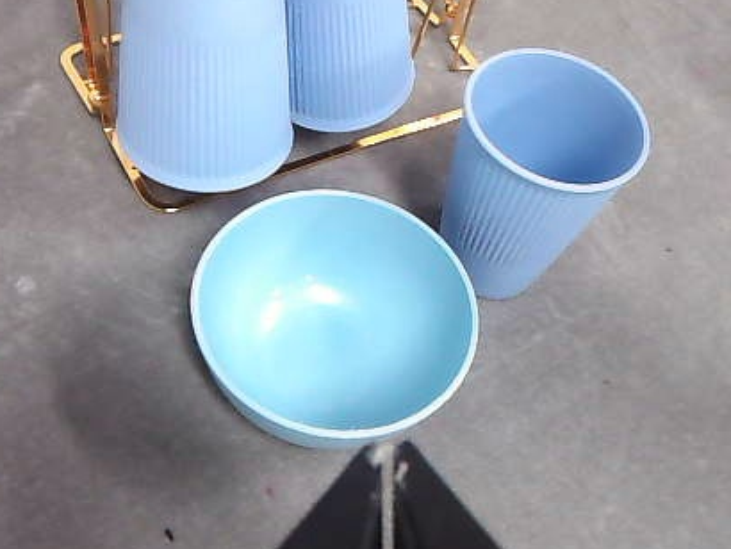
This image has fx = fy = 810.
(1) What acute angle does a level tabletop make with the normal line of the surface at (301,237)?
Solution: 25 degrees.
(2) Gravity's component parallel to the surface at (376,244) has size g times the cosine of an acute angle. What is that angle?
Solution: 29 degrees.
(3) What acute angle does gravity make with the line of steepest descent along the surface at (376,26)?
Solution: 11 degrees.
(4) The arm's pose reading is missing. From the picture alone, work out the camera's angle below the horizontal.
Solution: 55 degrees.
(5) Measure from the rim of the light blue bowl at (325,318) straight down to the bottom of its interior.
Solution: 2.0 inches.
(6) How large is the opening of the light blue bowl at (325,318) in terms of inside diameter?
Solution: 4.6 inches.
